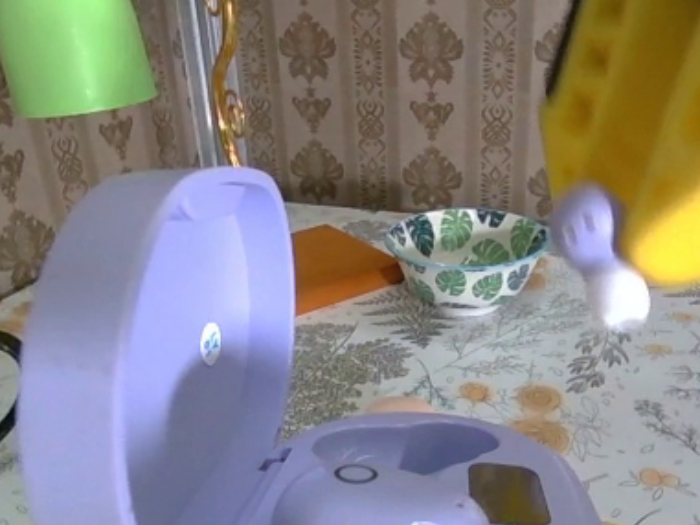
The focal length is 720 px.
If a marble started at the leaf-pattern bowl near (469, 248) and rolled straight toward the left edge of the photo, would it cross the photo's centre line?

yes

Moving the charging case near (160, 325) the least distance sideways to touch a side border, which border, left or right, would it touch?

left

